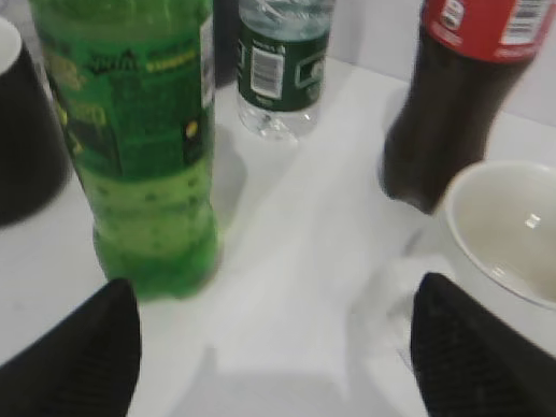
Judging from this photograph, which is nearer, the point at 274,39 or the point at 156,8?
the point at 156,8

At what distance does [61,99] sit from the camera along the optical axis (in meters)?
0.190

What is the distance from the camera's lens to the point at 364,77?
1.464 ft

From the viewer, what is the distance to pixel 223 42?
1.306 ft

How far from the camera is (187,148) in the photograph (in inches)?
8.35

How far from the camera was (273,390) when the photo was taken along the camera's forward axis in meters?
0.242

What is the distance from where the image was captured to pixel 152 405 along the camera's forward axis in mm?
235

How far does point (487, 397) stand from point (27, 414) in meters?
0.068

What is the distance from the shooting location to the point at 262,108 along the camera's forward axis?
36.7cm

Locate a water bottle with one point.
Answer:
(284,46)

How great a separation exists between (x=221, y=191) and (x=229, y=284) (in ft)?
0.244

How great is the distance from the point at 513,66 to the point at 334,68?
0.692 ft

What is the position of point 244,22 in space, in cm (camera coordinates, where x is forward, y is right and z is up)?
(33.6, -2.1, 11.8)

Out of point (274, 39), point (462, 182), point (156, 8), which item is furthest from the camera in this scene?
point (274, 39)

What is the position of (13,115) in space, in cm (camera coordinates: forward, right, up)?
(27.2, -13.4, 4.7)

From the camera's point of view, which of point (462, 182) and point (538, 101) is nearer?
point (462, 182)

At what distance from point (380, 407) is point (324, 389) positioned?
2.6cm

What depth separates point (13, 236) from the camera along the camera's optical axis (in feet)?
0.980
